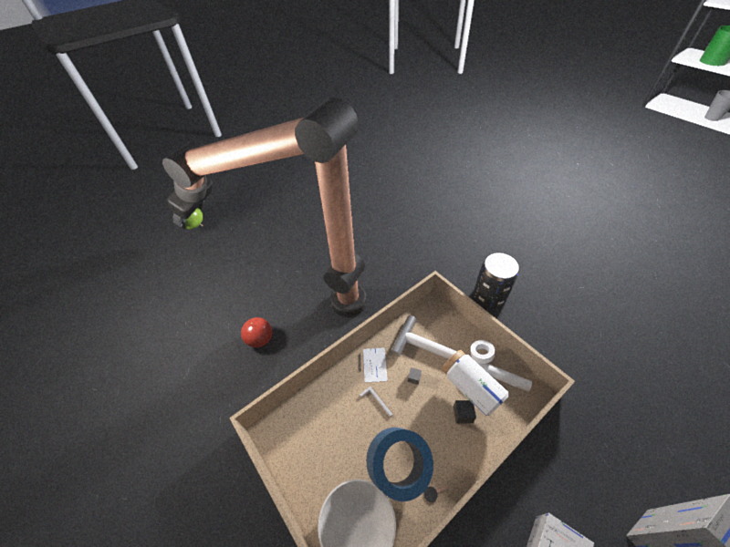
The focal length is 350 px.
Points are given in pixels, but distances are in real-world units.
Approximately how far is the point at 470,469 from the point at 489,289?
411 millimetres

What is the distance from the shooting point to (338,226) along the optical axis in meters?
0.71

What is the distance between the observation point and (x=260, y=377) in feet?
2.78

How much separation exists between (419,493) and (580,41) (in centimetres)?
265.0

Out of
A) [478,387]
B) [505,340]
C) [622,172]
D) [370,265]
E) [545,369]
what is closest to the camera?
[478,387]

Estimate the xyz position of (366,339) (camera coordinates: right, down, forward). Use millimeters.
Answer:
(4, 170, 895)

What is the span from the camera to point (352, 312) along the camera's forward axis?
92.4cm

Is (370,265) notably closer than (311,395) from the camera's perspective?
No

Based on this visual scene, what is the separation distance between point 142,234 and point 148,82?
1.40m

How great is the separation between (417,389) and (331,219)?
436 millimetres

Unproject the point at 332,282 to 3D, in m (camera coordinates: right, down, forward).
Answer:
(-0.079, 0.021, 0.850)

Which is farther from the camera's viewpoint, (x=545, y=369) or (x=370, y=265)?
(x=370, y=265)

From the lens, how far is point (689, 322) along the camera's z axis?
88.5cm

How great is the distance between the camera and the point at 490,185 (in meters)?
1.28

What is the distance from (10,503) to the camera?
0.70 meters

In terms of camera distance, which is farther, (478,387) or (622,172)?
(622,172)

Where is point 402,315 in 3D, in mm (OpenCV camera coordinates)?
(102, 114, 935)

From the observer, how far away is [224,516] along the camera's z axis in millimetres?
671

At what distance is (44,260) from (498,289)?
1.41m

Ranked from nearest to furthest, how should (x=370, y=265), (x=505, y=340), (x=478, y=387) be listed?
(x=478, y=387) < (x=505, y=340) < (x=370, y=265)

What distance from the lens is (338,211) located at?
2.232ft

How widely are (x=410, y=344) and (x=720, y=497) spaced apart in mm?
568

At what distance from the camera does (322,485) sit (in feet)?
2.27
